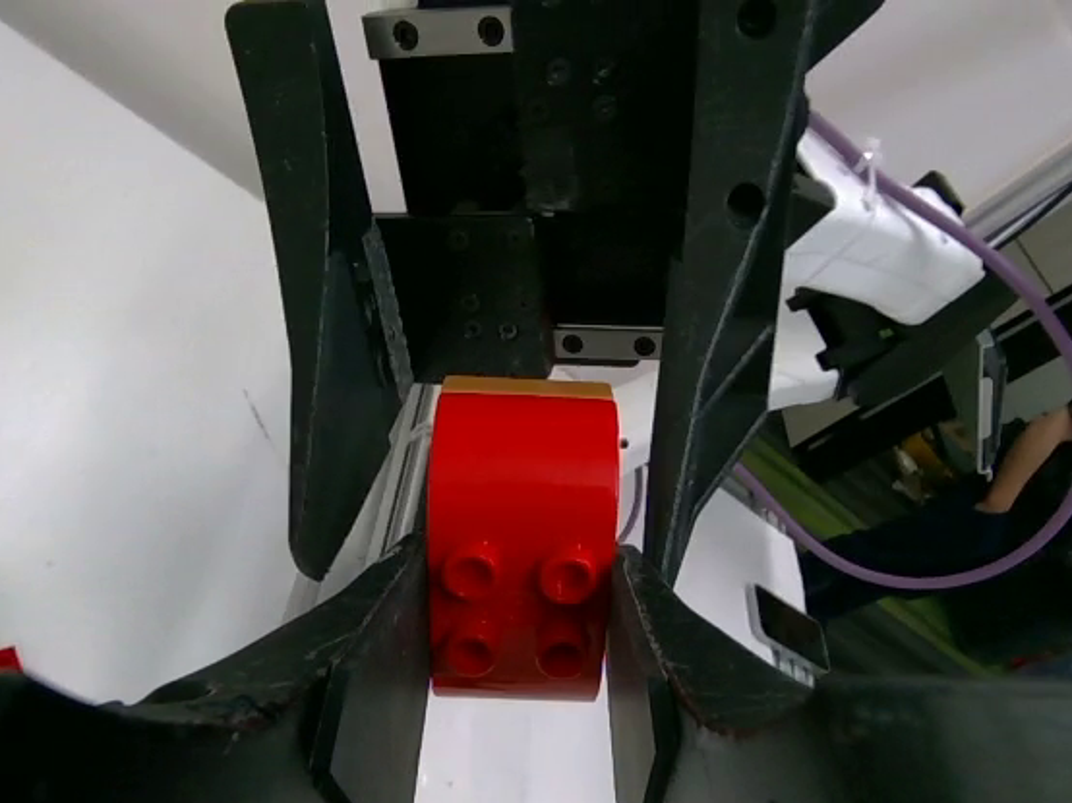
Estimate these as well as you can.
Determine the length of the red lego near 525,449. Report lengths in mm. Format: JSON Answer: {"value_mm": 58}
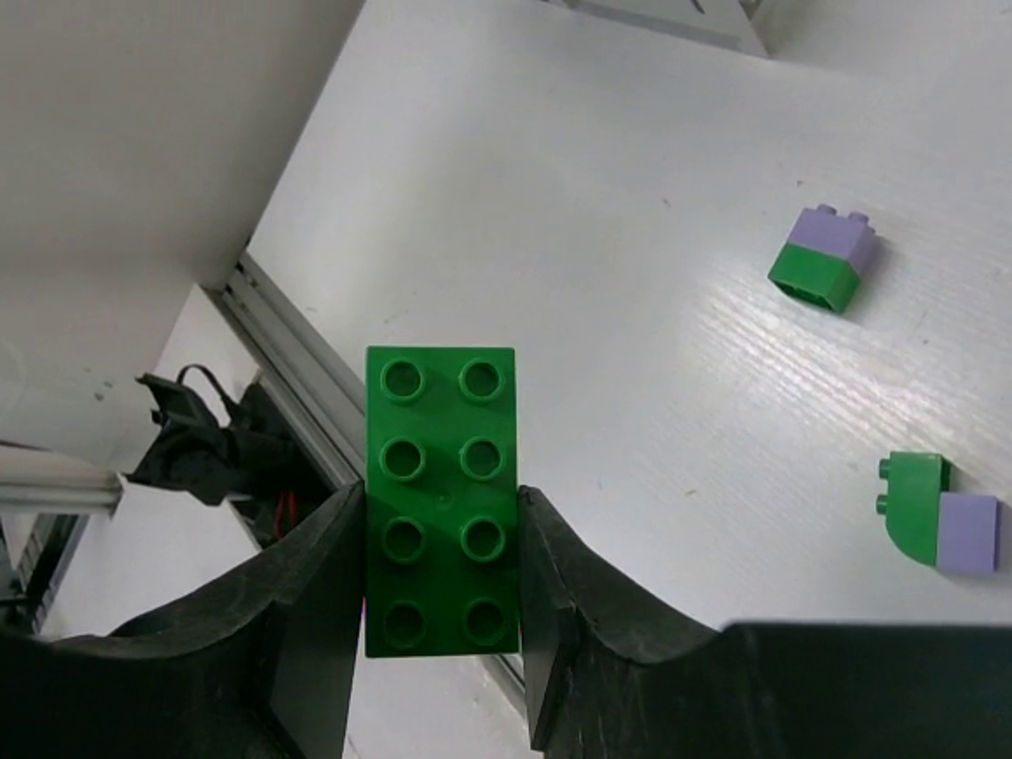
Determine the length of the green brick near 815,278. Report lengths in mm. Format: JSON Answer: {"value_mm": 40}
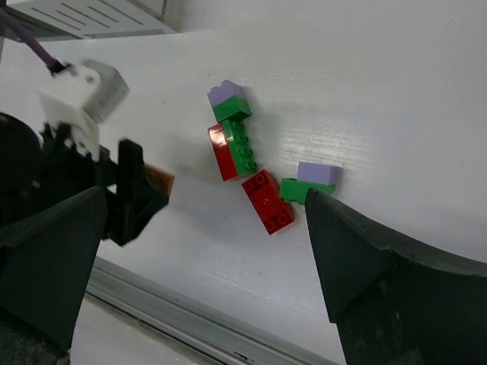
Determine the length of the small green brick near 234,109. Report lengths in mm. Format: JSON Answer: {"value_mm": 40}
